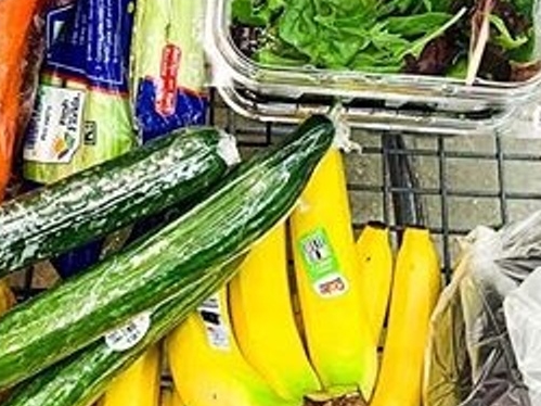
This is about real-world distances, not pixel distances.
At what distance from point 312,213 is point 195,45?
14cm

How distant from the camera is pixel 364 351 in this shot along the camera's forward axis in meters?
0.89

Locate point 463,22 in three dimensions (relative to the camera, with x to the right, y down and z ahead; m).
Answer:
(0.12, -0.12, 0.92)

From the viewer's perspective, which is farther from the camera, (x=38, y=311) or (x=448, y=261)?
(x=448, y=261)

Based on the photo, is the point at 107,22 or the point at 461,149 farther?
the point at 461,149

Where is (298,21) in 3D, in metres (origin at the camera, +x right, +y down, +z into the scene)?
(0.02, -0.12, 0.91)

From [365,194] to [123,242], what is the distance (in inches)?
10.7

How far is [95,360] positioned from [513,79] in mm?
333

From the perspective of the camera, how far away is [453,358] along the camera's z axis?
34.8 inches

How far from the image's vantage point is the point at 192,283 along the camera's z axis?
0.84 metres

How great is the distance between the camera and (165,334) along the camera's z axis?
0.88 meters

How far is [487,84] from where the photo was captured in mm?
927

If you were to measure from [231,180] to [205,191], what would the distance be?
22 mm

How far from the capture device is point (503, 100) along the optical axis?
94cm

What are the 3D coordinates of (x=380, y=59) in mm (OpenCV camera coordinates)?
(70, -93, 912)

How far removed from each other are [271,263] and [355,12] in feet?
0.56

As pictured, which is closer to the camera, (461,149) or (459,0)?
(459,0)

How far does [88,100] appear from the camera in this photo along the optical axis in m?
0.93

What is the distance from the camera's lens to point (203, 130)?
0.87 m

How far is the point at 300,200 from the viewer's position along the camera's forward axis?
919 millimetres

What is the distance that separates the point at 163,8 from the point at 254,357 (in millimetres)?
240
